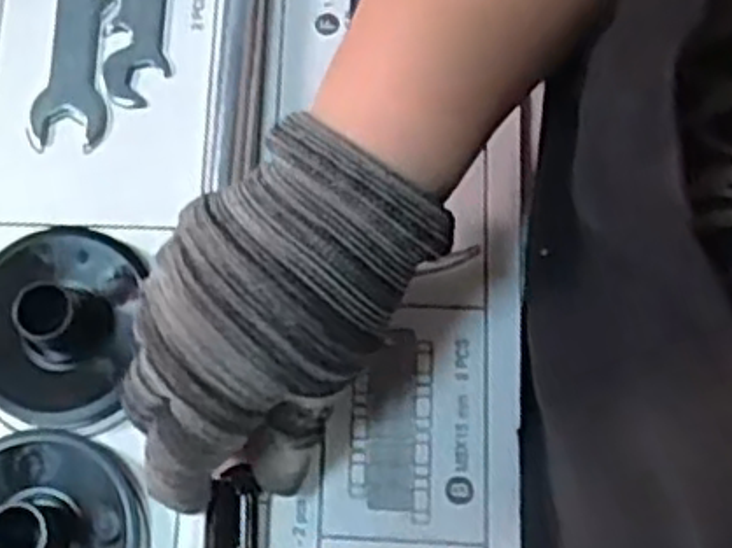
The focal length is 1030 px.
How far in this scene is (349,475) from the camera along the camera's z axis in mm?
355

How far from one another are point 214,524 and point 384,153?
13.8 centimetres

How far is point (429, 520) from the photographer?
35.1cm

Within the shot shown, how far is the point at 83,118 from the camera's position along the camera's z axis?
0.390 m

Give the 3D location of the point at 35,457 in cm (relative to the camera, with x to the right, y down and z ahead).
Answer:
(-11.6, 6.4, 35.2)

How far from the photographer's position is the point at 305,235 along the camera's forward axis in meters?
0.293

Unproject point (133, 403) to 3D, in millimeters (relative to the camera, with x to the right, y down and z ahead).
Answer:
(-73, 40, 316)

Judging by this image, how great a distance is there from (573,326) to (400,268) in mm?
51

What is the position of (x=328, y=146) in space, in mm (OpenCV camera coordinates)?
(-11, -37, 293)

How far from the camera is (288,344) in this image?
28.8 cm

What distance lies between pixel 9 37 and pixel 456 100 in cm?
20.0

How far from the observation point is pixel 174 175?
384mm

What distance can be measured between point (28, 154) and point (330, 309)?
0.539ft

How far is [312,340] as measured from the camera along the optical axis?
29.1 centimetres

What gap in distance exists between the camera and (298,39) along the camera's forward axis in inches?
15.73

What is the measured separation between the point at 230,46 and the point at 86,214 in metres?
0.087

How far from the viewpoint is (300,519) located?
351 millimetres

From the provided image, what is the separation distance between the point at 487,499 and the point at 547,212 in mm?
100
